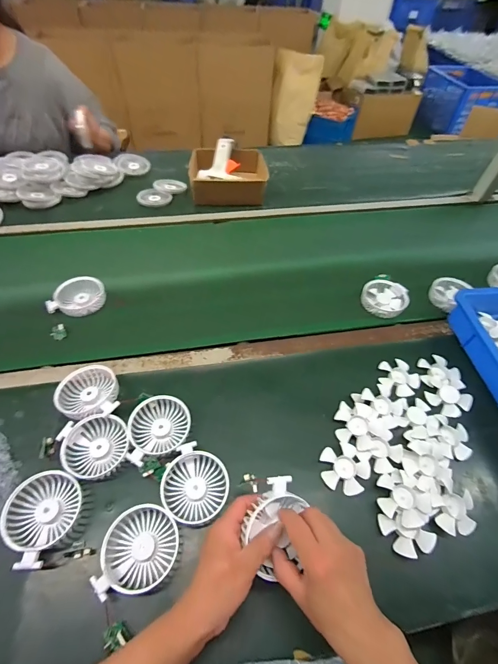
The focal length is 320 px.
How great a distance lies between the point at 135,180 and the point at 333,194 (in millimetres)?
609

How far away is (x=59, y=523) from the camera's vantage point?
1.416 feet

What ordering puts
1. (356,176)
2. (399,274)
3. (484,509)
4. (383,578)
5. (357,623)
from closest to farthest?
(357,623), (383,578), (484,509), (399,274), (356,176)

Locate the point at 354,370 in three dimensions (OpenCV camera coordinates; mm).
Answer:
(192, 70, 588)

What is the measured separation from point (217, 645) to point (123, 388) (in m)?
0.36

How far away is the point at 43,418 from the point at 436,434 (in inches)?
25.04

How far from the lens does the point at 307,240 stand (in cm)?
83.6

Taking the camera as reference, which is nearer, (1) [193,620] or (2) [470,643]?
(1) [193,620]

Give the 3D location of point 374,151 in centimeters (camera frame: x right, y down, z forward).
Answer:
(43.9, -63.3, 112.9)

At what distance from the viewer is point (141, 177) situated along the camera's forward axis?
1.00 meters

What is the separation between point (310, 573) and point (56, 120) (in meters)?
1.31

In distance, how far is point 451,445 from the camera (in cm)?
51.4

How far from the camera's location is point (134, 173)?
99.5 centimetres

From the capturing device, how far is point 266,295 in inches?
31.62

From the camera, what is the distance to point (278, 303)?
787 mm

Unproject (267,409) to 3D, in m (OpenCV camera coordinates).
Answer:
(0.032, 0.134, 0.556)

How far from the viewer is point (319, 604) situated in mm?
303

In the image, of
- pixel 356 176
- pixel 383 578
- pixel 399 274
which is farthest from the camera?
pixel 356 176

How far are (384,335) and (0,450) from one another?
67.1 centimetres

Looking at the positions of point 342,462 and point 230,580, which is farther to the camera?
point 342,462

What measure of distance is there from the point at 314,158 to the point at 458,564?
109.4 centimetres

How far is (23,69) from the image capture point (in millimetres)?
949

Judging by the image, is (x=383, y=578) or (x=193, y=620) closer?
(x=193, y=620)
